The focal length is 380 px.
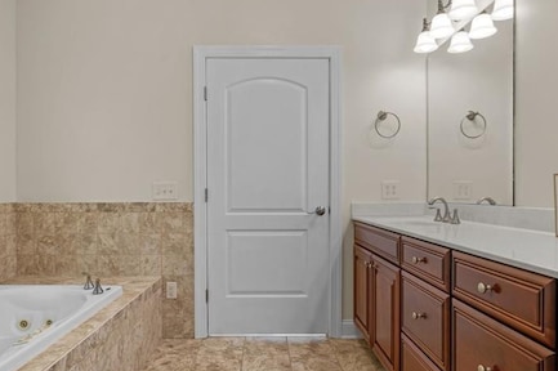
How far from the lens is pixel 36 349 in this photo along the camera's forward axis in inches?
49.4

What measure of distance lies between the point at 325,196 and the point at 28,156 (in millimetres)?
2069

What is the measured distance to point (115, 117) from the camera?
2.60 meters

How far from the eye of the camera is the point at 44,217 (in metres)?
2.55

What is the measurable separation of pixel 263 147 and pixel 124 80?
1.06 m

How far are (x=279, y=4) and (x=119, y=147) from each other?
148 cm

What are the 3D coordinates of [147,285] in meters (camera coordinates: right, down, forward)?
(-0.82, 0.63, 2.31)

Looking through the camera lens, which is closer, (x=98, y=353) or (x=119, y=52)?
(x=98, y=353)

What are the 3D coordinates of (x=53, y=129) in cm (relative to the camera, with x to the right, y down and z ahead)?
(-156, -38, 258)

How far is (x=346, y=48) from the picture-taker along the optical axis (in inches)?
106

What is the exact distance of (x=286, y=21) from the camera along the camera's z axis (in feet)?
8.74

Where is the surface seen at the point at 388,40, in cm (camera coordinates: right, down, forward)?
(75, -100, 270)

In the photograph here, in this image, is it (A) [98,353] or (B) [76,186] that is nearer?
(A) [98,353]

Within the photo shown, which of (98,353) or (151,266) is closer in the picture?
(98,353)

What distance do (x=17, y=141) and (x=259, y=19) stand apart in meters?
1.87

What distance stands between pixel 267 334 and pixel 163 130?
158 cm

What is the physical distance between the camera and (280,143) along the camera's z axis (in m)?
2.62

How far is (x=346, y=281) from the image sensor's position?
8.67 feet

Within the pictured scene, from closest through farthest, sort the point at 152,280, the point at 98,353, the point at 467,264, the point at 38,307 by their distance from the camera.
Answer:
the point at 467,264 < the point at 98,353 < the point at 38,307 < the point at 152,280

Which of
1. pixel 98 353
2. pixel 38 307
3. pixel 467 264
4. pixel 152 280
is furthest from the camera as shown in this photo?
pixel 152 280

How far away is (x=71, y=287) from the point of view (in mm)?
2100

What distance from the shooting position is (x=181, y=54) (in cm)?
263

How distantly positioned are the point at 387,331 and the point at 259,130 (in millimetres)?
1492
